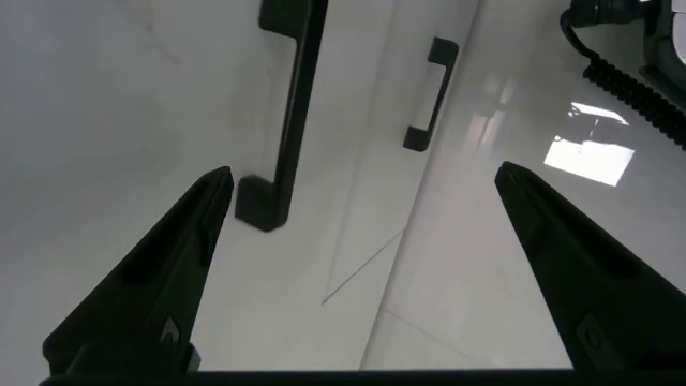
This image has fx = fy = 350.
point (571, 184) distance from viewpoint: 46.6 cm
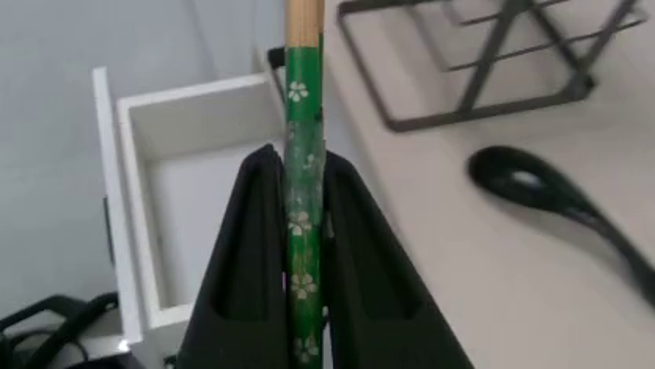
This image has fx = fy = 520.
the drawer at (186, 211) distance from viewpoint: 75.0 cm
